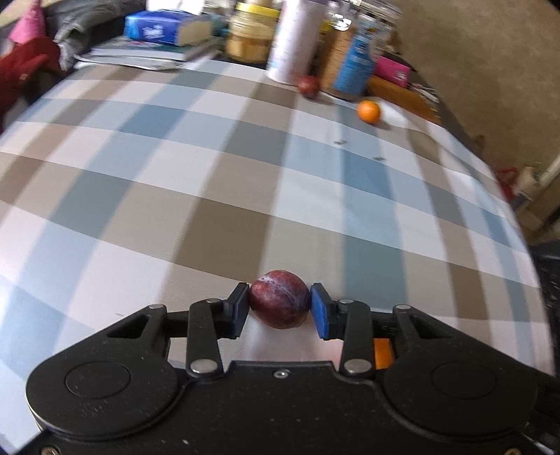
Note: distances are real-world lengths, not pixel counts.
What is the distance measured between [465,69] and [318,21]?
4.811ft

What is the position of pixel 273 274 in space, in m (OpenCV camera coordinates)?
(-0.005, 0.026, 0.143)

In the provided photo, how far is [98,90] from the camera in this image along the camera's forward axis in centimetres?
27.2

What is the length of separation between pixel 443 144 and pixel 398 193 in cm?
22.8

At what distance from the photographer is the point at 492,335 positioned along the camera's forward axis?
0.195 m

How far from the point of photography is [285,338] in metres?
0.159

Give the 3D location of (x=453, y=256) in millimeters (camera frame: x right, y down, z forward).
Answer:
(190, 32, 244)

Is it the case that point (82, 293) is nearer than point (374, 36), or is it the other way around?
point (82, 293)

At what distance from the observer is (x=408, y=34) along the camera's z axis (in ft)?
3.353

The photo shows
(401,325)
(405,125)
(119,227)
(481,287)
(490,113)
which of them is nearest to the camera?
(401,325)

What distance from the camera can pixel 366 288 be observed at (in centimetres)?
19.6

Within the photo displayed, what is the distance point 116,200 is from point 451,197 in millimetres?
397

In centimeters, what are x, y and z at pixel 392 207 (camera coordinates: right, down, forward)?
(11.7, -2.3, 26.1)

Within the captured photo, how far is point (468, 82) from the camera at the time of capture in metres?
1.122

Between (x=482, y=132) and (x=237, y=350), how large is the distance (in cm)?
202.3

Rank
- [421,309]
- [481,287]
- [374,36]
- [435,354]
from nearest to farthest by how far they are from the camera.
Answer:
1. [435,354]
2. [421,309]
3. [481,287]
4. [374,36]

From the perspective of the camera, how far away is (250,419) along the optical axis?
43 mm

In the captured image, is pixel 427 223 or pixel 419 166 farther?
pixel 419 166

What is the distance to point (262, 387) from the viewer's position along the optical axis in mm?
53

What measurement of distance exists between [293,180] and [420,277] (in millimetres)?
151

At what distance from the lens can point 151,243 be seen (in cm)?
17.3

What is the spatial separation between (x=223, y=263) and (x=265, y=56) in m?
0.394

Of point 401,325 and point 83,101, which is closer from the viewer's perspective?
point 401,325
